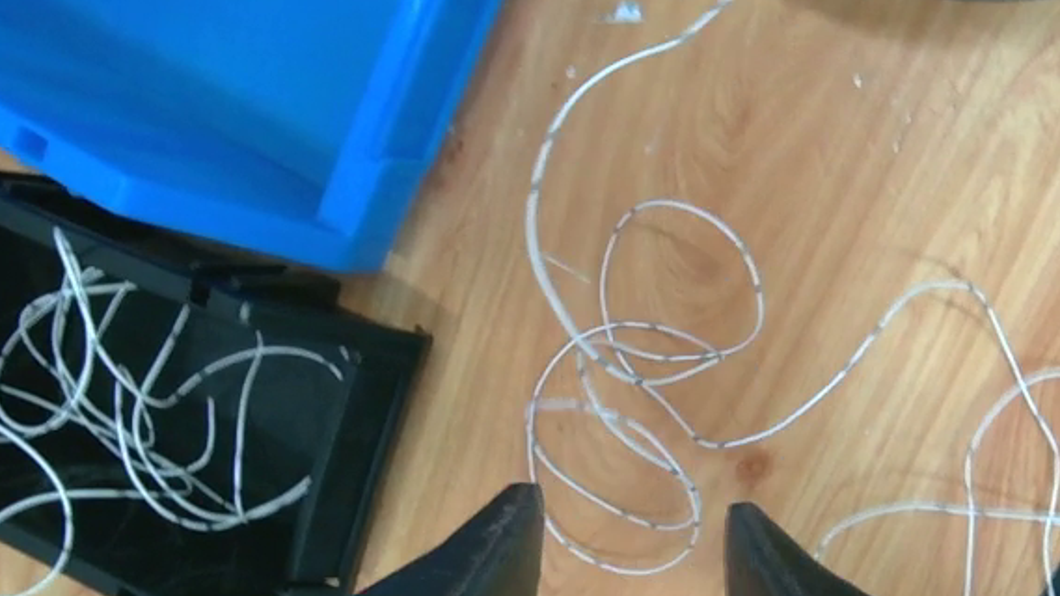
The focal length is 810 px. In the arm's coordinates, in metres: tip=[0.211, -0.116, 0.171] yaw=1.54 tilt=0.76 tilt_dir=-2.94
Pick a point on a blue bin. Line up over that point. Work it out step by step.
Blue bin: pixel (222, 88)
Spot straight below the gripper: (728, 401)
Offset right in the picture ≈ -0.204 m
Offset up in the picture ≈ 0.118 m
Picture right, in the arm's axes = (cos(yaw), sin(yaw)) = (cos(1.54), sin(1.54)) = (0.031, 1.000)
Picture up, in the arm's axes = (-sin(yaw), cos(yaw)) = (-1.000, 0.031)
Move = offset right * picture right + offset up * picture up = -0.204 * (0.031, 1.000) + 0.118 * (-1.000, 0.031) = (-0.124, -0.200) m
Goal = tip + move = (0.211, -0.116) + (-0.124, -0.200) = (0.087, -0.316) m
Distance to move = sqrt((-0.124)^2 + (-0.200)^2) = 0.235 m
Lined up before moving (within 0.02 m)? 0.235 >= 0.02, so no
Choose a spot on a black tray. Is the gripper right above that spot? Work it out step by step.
Black tray: pixel (267, 568)
Spot straight below the gripper: (728, 401)
Offset right in the picture ≈ -0.169 m
Offset up in the picture ≈ -0.067 m
Picture right, in the arm's axes = (cos(yaw), sin(yaw)) = (cos(1.54), sin(1.54)) = (0.031, 1.000)
Picture up, in the arm's axes = (-sin(yaw), cos(yaw)) = (-1.000, 0.031)
Move = offset right * picture right + offset up * picture up = -0.169 * (0.031, 1.000) + (-0.067) * (-1.000, 0.031) = (0.062, -0.171) m
Goal = tip + move = (0.211, -0.116) + (0.062, -0.171) = (0.273, -0.287) m
Distance to move = sqrt(0.062^2 + (-0.171)^2) = 0.182 m
Lined up (within 0.02 m)? 0.182 >= 0.02, so no
